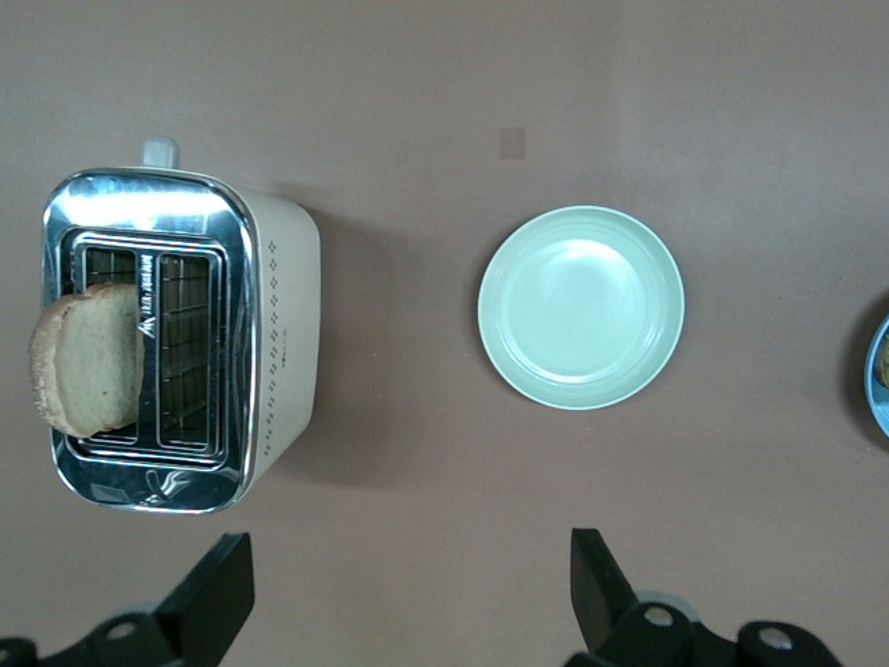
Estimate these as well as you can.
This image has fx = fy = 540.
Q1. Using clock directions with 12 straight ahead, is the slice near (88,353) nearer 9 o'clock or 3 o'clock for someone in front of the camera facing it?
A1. 3 o'clock.

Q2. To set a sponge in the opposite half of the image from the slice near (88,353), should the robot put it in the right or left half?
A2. Right.

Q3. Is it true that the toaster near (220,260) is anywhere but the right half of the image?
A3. Yes.

